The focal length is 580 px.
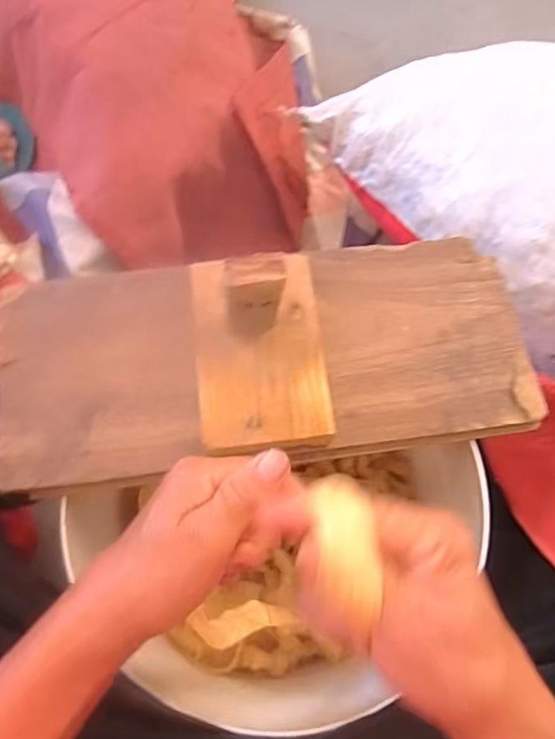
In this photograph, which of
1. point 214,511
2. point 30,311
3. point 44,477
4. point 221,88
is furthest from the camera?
point 221,88

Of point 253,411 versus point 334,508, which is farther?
point 253,411

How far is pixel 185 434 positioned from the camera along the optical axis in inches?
15.94

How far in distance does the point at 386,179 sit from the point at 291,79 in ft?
0.818

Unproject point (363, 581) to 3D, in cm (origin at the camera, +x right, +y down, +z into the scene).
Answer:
(3.3, 8.2, 22.8)

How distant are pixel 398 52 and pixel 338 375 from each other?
75.2 centimetres

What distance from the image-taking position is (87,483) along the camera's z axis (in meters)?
0.396

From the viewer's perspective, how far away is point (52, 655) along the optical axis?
25.3 cm

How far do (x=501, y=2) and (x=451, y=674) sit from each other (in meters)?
1.087

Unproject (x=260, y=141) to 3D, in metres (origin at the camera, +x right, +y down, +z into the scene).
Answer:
(-0.021, -0.283, 0.719)

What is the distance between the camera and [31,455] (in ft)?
1.292

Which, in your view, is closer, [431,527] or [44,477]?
[431,527]

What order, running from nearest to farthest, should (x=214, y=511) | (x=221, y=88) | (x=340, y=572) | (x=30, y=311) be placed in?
1. (x=340, y=572)
2. (x=214, y=511)
3. (x=30, y=311)
4. (x=221, y=88)

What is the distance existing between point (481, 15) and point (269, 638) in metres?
1.004

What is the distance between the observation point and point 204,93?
0.668 metres

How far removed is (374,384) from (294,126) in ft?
1.609

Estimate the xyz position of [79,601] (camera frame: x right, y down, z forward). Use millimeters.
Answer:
(-90, 105, 262)

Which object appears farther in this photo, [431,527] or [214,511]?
[214,511]

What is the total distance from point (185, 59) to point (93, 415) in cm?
46.8

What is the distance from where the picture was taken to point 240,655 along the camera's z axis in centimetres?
50.1

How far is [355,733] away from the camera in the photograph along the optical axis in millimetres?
353

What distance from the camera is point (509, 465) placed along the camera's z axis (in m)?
0.518

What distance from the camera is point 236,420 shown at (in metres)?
0.393
